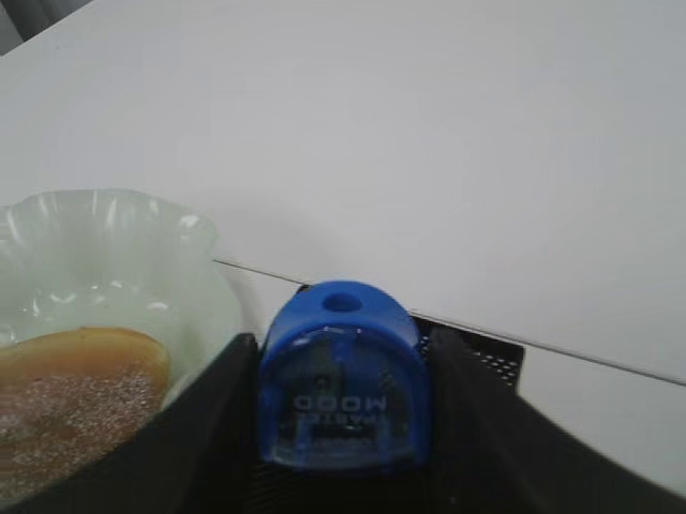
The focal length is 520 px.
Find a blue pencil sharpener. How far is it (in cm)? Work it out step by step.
Pixel: (344, 406)
Edge pixels: (343, 282), (343, 471)
Apparent size = 471 - 282 = 189 px
Actual size ≈ 3.9 cm
Distance from the camera = focal length * actual size / apparent size = 520 * 3.9 / 189 = 10.7 cm
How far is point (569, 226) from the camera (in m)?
0.320
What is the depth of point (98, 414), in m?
0.223
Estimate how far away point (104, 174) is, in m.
0.437
